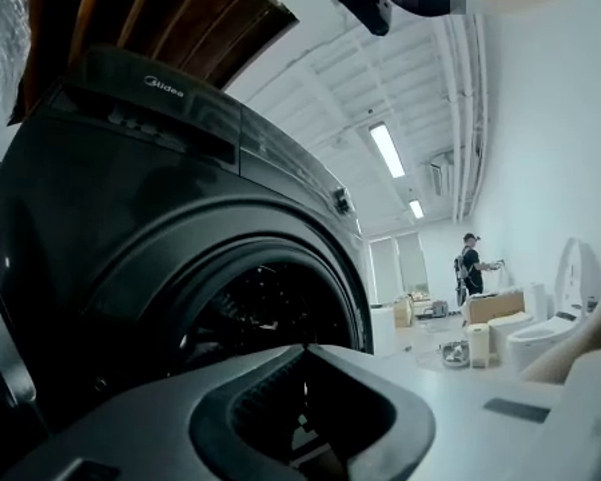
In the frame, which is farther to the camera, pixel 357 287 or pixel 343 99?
pixel 343 99

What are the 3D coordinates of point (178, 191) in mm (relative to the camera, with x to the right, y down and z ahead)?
(-102, -42, 153)

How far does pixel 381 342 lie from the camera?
2.72 meters

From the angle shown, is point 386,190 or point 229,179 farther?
point 386,190

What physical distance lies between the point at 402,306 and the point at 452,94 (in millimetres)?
4155

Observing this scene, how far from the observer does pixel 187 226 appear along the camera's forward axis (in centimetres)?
15.7

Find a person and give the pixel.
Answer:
(468,265)

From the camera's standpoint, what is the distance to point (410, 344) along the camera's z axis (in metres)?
2.73

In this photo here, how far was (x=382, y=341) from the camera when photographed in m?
2.74

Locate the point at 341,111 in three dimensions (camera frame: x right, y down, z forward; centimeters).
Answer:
(43.3, -138.7, 195.5)

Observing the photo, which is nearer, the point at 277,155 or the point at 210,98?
the point at 210,98

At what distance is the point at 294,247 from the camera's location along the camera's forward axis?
0.28 m

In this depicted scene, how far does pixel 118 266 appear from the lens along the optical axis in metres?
0.11

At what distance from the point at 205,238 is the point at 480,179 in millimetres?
4272

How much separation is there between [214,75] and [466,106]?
248.3 centimetres

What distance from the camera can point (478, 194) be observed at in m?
3.27

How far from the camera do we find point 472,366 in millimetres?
1390

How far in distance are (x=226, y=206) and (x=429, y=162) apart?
381.5cm
